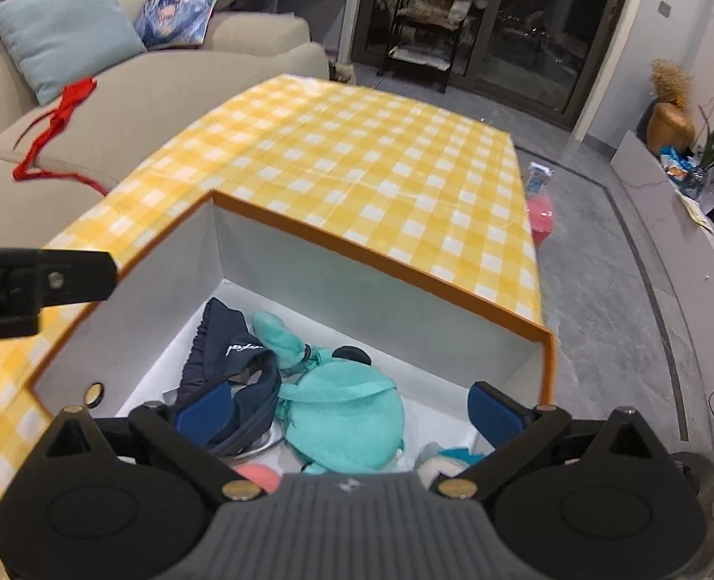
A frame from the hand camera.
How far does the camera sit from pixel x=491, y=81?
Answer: 214 cm
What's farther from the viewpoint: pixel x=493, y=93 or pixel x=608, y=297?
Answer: Pixel x=493, y=93
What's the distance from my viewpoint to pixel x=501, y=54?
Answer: 196 cm
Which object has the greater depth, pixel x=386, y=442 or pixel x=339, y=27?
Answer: Pixel x=339, y=27
